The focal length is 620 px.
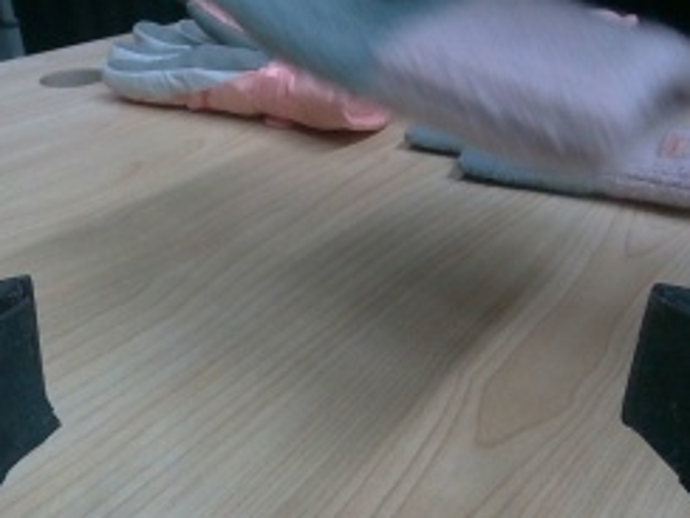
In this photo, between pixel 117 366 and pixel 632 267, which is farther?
pixel 632 267

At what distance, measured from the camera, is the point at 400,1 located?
0.156 metres

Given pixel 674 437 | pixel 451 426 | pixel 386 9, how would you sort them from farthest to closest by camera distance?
pixel 451 426, pixel 386 9, pixel 674 437

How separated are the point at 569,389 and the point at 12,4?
1701 millimetres

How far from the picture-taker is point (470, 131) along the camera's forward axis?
5.14 inches

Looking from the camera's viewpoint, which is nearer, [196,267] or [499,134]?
[499,134]

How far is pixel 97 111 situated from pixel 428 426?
0.312 meters

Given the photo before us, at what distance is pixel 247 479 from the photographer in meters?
0.153

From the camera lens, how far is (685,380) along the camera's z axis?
0.084m

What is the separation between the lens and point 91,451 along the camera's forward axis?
0.514 ft

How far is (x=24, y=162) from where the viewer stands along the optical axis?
0.312m

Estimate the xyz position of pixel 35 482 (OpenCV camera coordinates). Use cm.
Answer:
(-7.9, 5.7, 14.7)

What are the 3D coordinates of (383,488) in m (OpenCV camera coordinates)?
(0.009, 0.058, 0.155)

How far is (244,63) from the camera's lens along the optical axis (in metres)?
0.362

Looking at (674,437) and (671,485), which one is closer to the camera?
(674,437)

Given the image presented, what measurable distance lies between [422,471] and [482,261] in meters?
0.111

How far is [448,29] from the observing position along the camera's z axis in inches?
5.64

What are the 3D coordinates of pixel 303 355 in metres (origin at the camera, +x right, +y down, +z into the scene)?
(-0.014, 0.031, 0.196)

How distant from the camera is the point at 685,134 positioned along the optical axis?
0.332 meters

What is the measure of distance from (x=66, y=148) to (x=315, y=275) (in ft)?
0.605

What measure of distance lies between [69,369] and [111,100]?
271 millimetres

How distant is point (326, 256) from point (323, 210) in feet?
0.127

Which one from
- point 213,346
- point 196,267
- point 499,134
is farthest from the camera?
point 196,267
